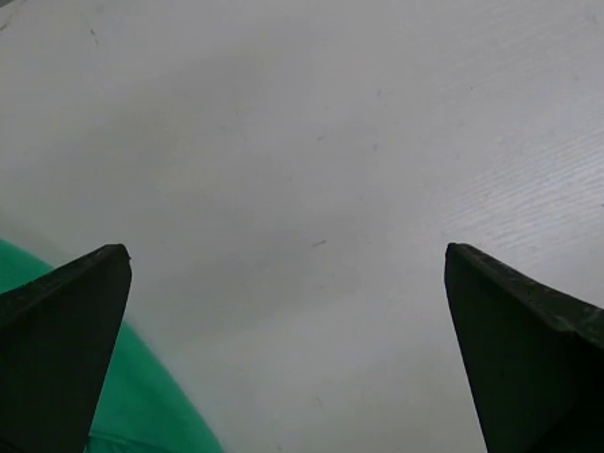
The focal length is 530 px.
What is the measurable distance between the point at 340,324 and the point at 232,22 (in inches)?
8.36

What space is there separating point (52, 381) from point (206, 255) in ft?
0.718

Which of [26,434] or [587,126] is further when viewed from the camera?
[587,126]

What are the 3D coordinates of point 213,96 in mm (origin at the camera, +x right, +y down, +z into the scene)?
(-58, -86, 346)

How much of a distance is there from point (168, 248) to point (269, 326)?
3.20 inches

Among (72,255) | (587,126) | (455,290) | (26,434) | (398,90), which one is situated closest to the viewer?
(26,434)

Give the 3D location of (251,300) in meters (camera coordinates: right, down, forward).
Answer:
(-0.029, 0.043, 0.315)

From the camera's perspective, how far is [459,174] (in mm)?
299

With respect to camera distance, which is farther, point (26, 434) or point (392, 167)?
point (392, 167)

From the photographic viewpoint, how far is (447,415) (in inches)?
10.97

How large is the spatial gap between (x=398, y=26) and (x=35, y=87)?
264 millimetres

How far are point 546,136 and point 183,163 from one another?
0.717ft

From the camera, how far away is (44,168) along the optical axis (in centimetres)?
36.9

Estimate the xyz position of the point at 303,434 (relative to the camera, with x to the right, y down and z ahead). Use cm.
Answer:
(0.1, 11.3, 29.4)

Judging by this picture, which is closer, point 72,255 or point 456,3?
point 456,3

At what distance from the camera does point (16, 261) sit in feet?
1.055

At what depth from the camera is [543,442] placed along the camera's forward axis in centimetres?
9.2

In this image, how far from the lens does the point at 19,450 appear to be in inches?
3.83

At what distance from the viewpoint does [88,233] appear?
349mm

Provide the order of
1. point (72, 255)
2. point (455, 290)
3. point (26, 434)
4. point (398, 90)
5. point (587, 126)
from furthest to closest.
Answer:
point (72, 255), point (398, 90), point (587, 126), point (455, 290), point (26, 434)

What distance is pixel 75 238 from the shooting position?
35.2 cm

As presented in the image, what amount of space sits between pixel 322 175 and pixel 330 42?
0.088m

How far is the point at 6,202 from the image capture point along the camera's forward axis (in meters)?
0.371
